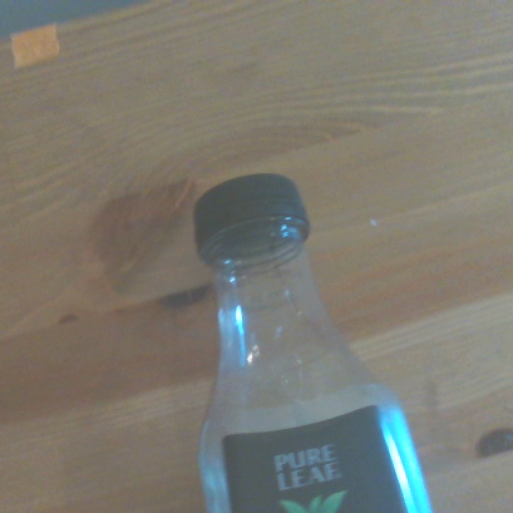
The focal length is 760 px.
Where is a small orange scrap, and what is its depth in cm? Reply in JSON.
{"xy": [35, 47], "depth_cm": 34.0}
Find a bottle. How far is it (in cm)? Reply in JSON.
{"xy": [312, 483], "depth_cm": 20.5}
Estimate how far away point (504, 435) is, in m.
0.291
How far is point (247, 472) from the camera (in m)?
0.209
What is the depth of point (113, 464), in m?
0.292
